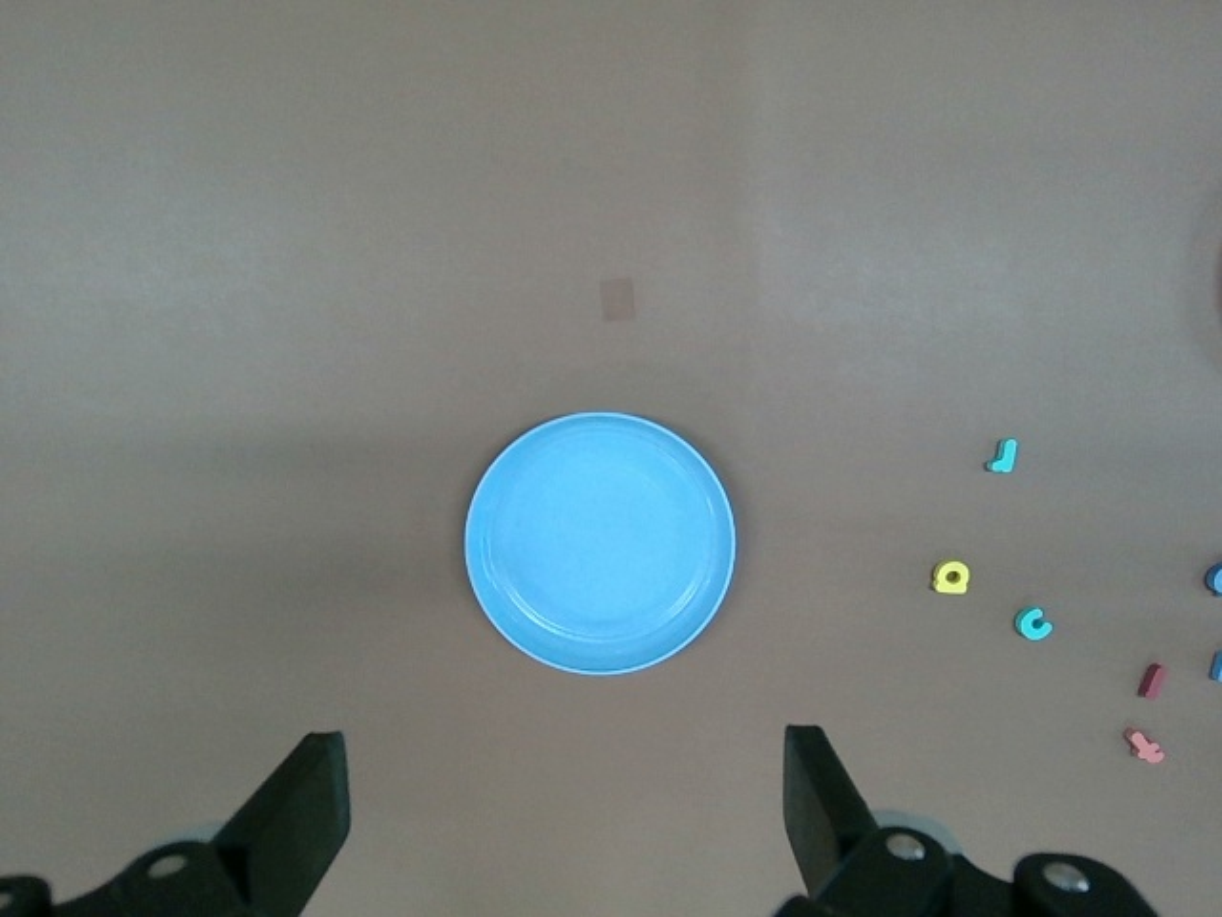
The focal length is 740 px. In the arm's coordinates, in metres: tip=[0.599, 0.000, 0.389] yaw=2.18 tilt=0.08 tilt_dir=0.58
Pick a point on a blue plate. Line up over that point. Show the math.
Blue plate: at (600, 520)
Going straight down, the gripper lands at: (604, 463)
Gap right in the image: about -0.004 m
Gap up in the image: about -0.044 m
Image right, in the arm's axes = (cos(yaw), sin(yaw)) = (cos(2.18), sin(2.18)) = (-0.572, 0.820)
Image up, in the arm's axes = (-sin(yaw), cos(yaw)) = (-0.820, -0.572)
Move = gap right * image right + gap up * image up = -0.004 * (-0.572, 0.820) + (-0.044) * (-0.820, -0.572) = (0.038, 0.022) m
Target = tip + move = (0.599, 0.000) + (0.038, 0.022) = (0.637, 0.022) m
Distance to move = sqrt(0.038^2 + 0.022^2) = 0.044 m
Lined up already (within 0.02 m)? 0.044 >= 0.02, so no
